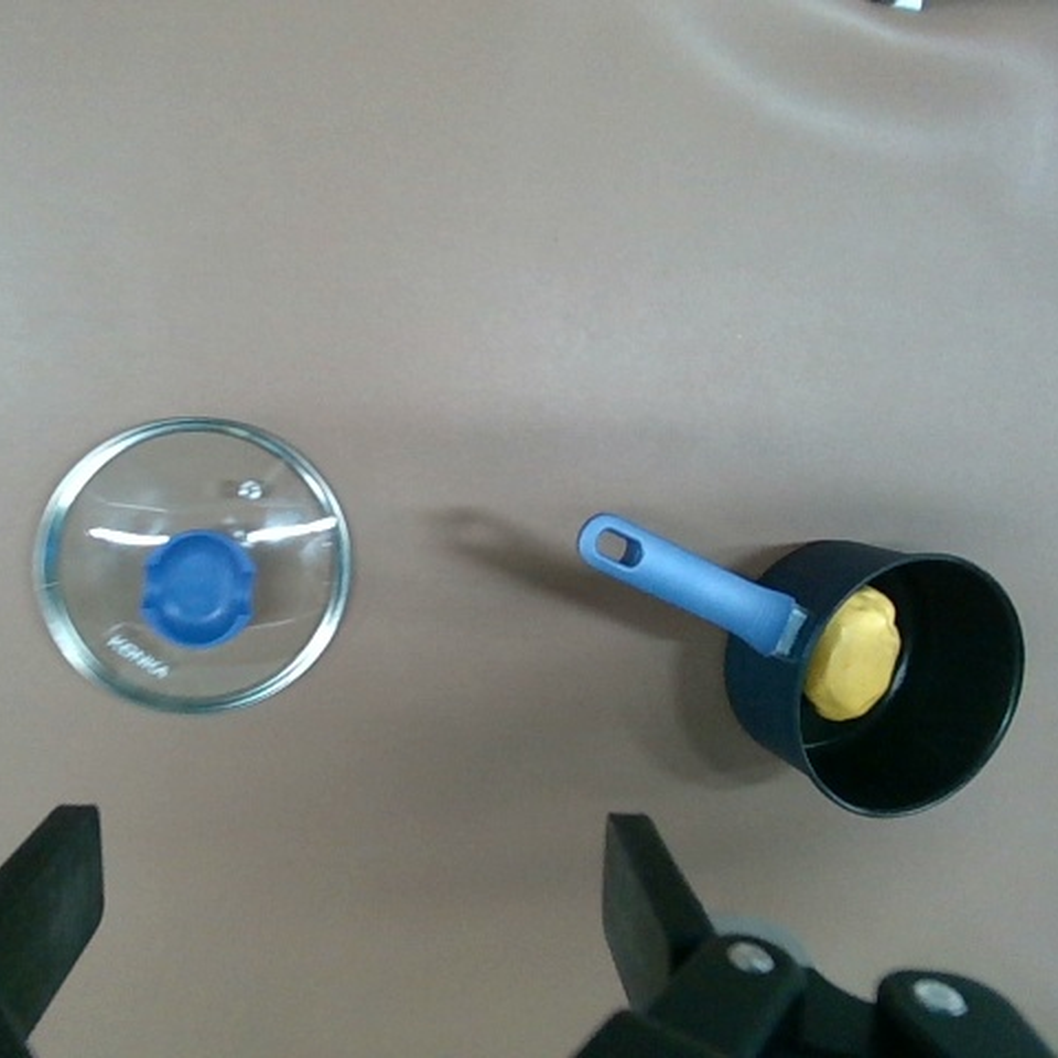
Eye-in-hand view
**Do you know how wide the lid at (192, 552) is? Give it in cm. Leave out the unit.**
17.5

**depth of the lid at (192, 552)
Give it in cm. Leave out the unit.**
43.9

